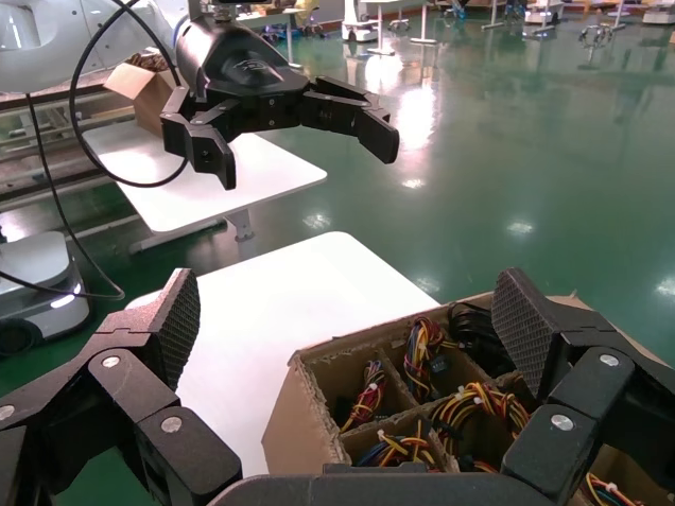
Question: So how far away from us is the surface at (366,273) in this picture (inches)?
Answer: roughly 40.2 inches

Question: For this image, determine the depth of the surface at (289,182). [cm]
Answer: roughly 147.4 centimetres

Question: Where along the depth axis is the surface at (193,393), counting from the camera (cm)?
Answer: roughly 72.5 centimetres

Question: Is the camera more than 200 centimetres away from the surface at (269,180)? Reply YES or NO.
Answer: NO

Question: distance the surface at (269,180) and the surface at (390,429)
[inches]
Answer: roughly 46.5 inches

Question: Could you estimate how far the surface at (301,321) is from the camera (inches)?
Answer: roughly 34.8 inches

